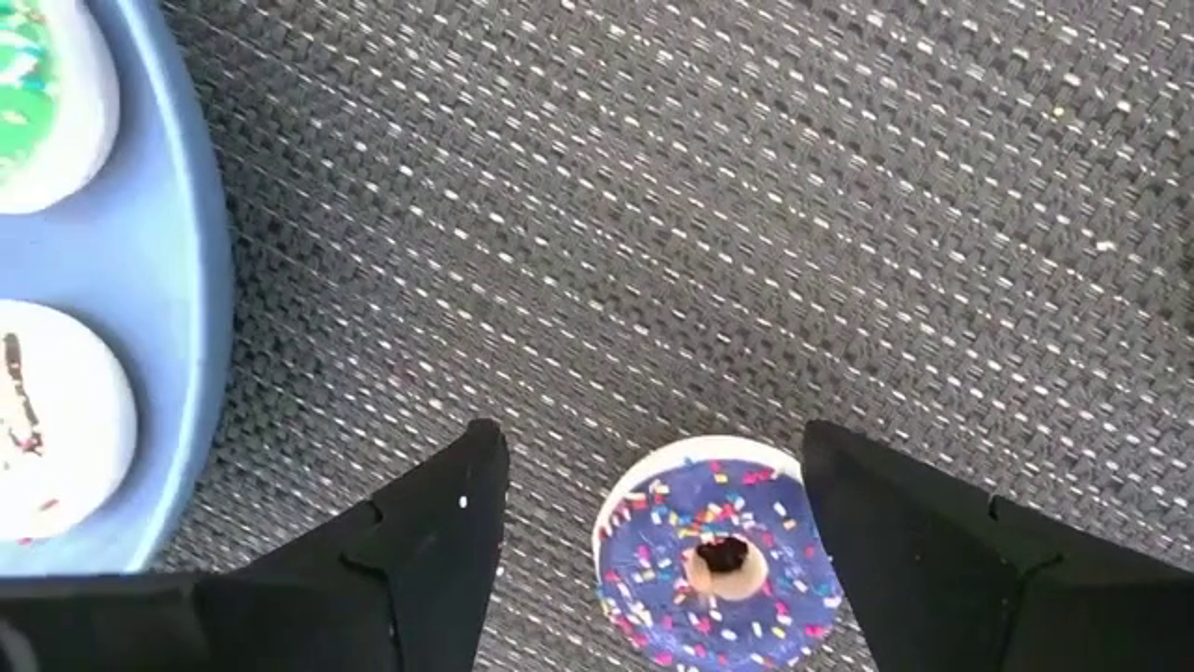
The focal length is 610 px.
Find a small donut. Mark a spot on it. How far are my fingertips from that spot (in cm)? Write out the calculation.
Where the fingertips would meet: at (661, 448), depth ≈ 10.9 cm
Small donut: at (68, 413), depth ≈ 11.5 cm
Ahead = object depth - fingertip depth = 11.5 - 10.9 = 0.6 cm
Right of the fingertips ≈ -11.3 cm
Down from the fingertips ≈ -0.5 cm
Straight-line distance = √(ahead² + right² + down²) = √(0.6² + (-11.3)² + (-0.5)²) = 11.3 cm
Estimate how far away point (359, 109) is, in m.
0.122
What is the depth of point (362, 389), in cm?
13.4
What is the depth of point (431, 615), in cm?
7.1
